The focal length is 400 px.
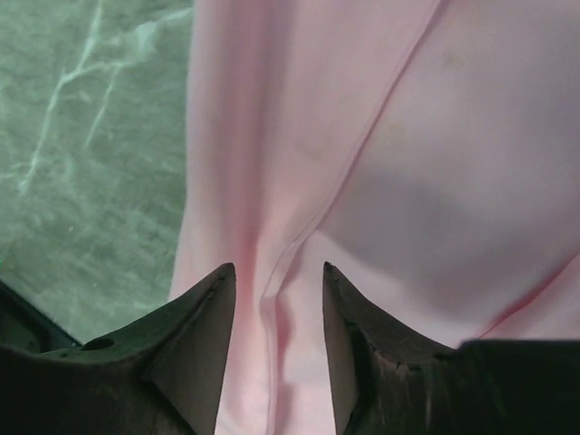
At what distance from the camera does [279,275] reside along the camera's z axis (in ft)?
0.651

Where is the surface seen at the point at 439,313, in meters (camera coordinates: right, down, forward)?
(0.064, 0.042, 0.169)

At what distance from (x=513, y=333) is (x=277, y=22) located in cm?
15.4

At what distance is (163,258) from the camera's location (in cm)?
23.6

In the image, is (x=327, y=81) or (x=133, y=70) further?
(x=133, y=70)

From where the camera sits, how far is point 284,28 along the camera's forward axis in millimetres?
149

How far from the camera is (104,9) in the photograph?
183mm

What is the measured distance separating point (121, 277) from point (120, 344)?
0.207 meters

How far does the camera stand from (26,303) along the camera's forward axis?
342 millimetres

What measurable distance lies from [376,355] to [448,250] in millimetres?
104

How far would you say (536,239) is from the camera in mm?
139

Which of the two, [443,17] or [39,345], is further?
[39,345]

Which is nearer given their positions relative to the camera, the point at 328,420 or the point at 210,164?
the point at 210,164

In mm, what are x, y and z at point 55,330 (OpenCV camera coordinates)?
(-202, 98, 336)

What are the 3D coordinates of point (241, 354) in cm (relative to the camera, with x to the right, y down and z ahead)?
(-2.9, 8.3, 23.7)

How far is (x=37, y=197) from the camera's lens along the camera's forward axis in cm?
26.9

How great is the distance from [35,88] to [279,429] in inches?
10.11

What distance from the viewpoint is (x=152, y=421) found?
64 millimetres

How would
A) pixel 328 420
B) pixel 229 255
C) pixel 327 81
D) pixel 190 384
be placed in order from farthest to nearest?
pixel 328 420 → pixel 229 255 → pixel 327 81 → pixel 190 384

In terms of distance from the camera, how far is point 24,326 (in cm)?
34.2

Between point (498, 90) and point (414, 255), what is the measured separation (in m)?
0.069

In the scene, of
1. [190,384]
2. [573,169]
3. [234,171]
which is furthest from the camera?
[234,171]
